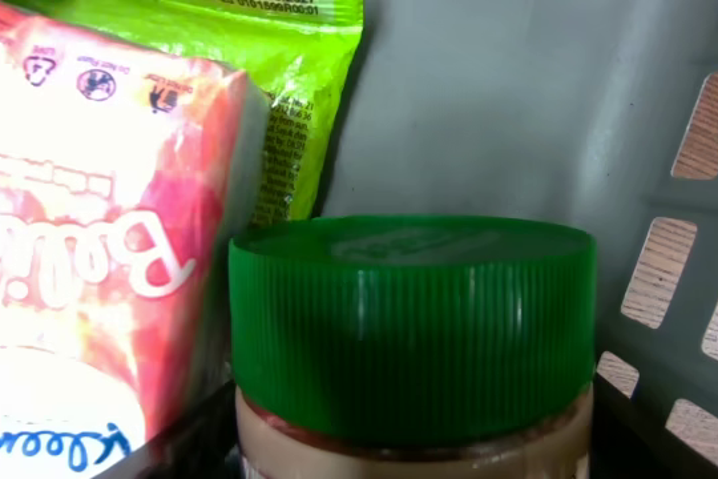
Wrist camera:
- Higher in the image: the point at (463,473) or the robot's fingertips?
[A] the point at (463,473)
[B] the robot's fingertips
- B
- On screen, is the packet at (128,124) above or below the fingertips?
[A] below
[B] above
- B
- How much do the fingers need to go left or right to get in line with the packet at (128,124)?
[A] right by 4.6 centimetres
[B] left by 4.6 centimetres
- B
